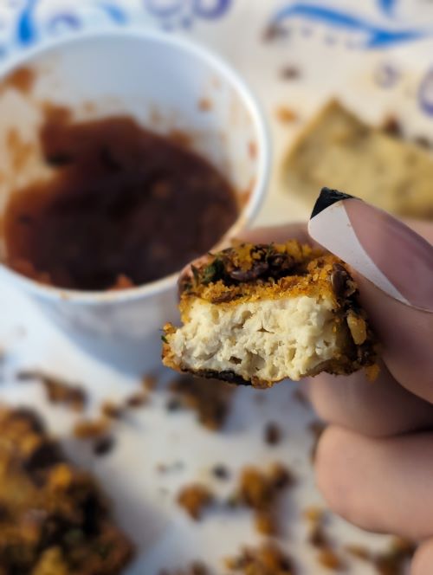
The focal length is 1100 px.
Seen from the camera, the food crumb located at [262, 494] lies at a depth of 0.250m.
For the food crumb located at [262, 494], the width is 0.013m.
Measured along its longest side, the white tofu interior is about 0.028m.
